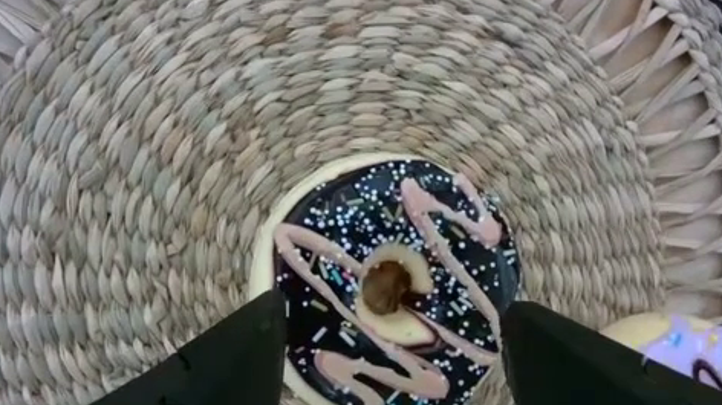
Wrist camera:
Q1. Give me the range from the camera to the point at <141, 239>. Use inches.
A1. 6.1 inches

Q2. Give me the range from the camera to the brown-iced donut at <387, 286>. Use inches.
A2. 6.0 inches

Q3. Give me the range from the camera to the point at <549, 240>. Use inches.
A3. 7.3 inches

Q4. Give me the range from the camera to the point at <176, 361>. Use inches.
A4. 2.7 inches

